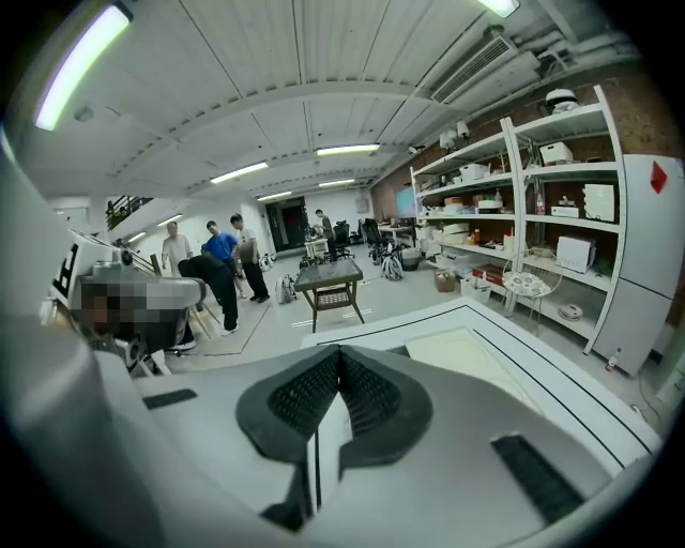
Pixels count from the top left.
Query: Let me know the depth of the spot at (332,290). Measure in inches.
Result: 76.9 inches
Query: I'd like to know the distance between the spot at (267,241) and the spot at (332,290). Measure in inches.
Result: 182.3 inches
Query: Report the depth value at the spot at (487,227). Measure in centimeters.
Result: 190.3 centimeters
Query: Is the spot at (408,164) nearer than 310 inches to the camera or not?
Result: yes
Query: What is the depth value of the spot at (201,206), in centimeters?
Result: 415.2 centimeters
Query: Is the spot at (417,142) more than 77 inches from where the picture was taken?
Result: yes
